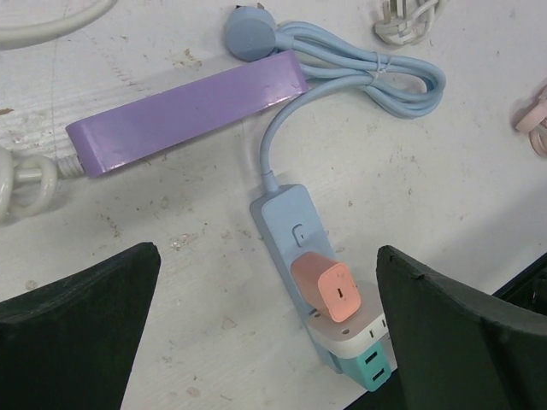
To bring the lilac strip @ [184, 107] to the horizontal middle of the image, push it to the right.
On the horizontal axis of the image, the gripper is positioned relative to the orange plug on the left.
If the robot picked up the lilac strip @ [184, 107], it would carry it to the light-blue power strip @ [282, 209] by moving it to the right in the frame.
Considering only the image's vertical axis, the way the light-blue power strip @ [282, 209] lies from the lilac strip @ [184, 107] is down.
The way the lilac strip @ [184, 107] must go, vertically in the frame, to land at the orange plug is down.
